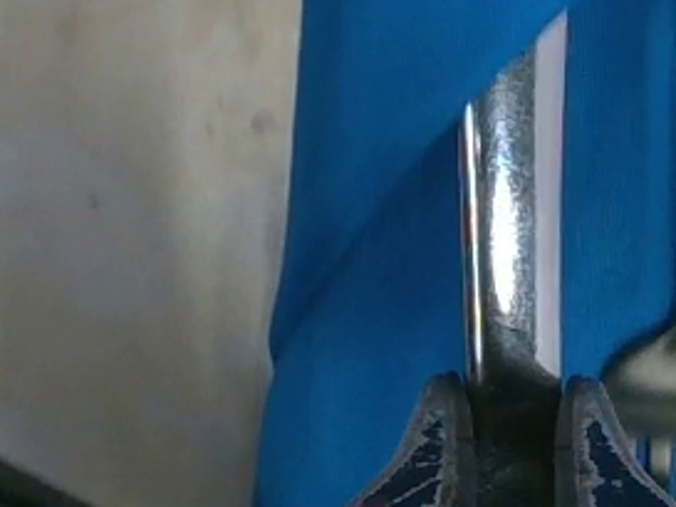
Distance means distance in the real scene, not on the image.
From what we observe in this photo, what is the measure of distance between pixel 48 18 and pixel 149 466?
7.3 centimetres

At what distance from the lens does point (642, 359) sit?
0.533 ft

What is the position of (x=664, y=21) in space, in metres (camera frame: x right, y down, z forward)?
(0.049, -0.035, 0.156)

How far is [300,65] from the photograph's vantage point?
16.6 cm

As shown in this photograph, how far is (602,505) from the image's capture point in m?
0.095

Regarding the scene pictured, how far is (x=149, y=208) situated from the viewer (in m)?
0.177

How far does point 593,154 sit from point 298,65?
1.84 inches

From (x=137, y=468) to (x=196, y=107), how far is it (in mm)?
61

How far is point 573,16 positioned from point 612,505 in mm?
85

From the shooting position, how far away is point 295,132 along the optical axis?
6.63 inches

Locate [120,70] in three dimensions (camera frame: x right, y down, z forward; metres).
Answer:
(-0.032, -0.028, 0.173)

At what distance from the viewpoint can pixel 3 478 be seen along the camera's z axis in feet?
0.469

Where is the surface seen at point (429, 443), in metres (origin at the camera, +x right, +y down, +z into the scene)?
(0.010, 0.020, 0.115)

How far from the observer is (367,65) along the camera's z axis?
0.156 m

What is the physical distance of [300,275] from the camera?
0.167m

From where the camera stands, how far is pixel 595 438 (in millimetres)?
115
